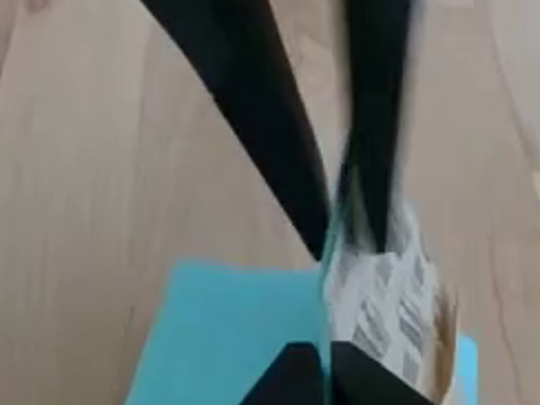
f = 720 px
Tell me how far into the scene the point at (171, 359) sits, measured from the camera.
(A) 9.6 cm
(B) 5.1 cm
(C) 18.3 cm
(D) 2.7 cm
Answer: C
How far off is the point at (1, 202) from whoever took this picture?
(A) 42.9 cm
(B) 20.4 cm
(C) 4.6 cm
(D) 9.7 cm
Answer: B
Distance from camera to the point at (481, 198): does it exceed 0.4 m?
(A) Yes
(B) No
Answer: B
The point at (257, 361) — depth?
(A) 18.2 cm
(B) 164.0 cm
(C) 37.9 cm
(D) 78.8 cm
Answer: A
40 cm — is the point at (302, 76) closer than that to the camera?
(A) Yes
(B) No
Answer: A
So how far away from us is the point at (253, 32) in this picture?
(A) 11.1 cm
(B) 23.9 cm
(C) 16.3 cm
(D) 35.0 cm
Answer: A
